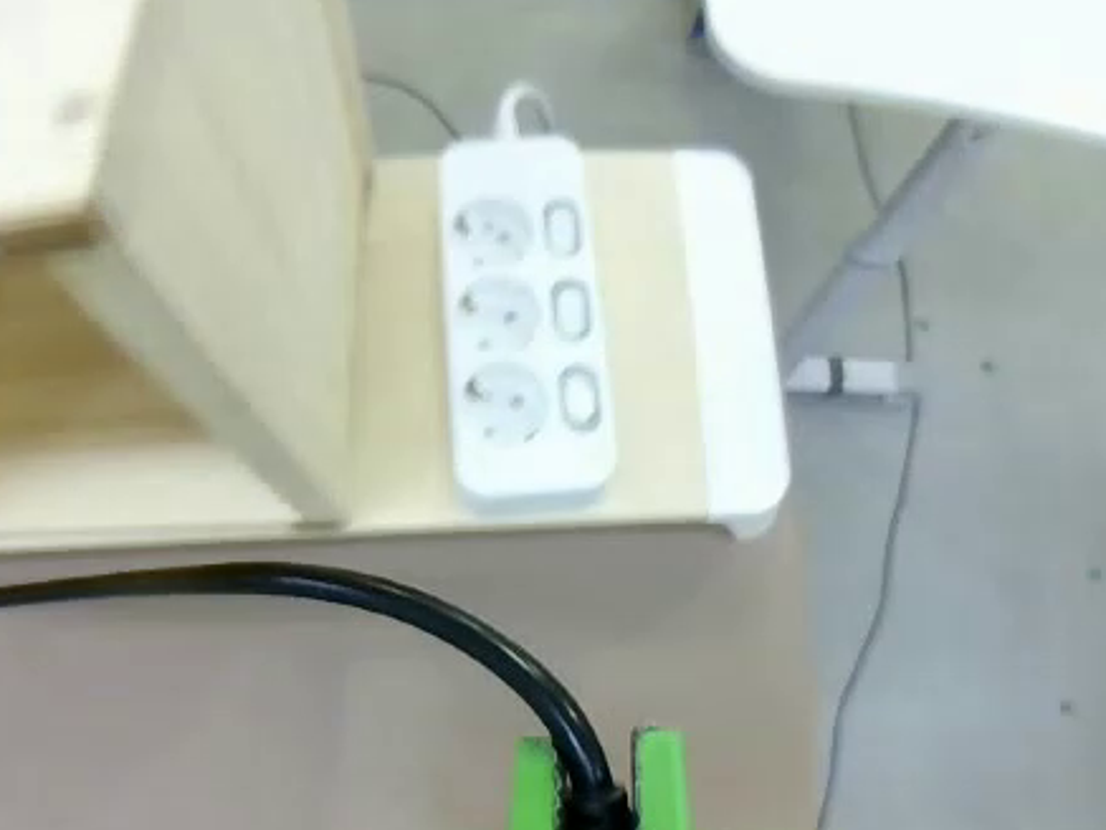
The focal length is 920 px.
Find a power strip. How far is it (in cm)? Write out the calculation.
Location: (522, 322)
Edge pixels: (446, 326), (603, 317)
Size in the image = √((603 − 446)² + (326 − 317)²) = 157 px
Physical size ≈ 7.0 cm
Distance from the camera = focal length × physical size / size in the image = 920 × 7.0 / 157 = 41.0 cm
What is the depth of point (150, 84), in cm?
14.9
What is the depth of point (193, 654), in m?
0.445
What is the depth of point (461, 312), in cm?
39.7
